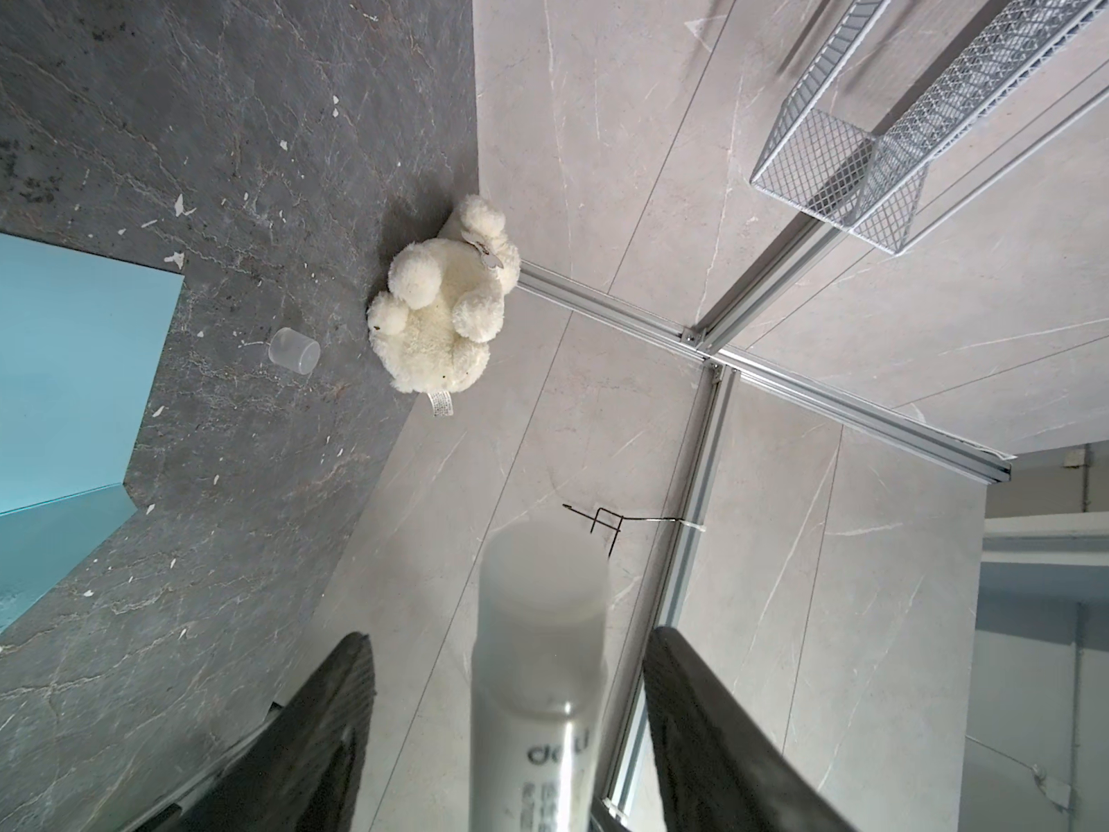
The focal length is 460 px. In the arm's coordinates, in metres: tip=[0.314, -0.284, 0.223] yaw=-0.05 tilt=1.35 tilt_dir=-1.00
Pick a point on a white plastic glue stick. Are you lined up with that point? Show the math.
White plastic glue stick: at (528, 729)
Spot straight below the gripper: left of the image
Offset right in the image ≈ -0.003 m
Offset up in the image ≈ 0.016 m
Image right, in the arm's axes = (cos(yaw), sin(yaw)) = (cos(-0.05), sin(-0.05)) = (0.999, -0.050)
Image up, in the arm's axes = (-sin(yaw), cos(yaw)) = (0.050, 0.999)
Move = offset right × image right + offset up × image up = -0.003 × (0.999, -0.050) + 0.016 × (0.050, 0.999) = (-0.002, 0.016) m
Goal = tip + move = (0.314, -0.284) + (-0.002, 0.016) = (0.312, -0.268) m
Distance to move = √((-0.002)² + 0.016²) = 0.016 m
Lined up (within 0.02 m)? 0.016 < 0.02, so yes
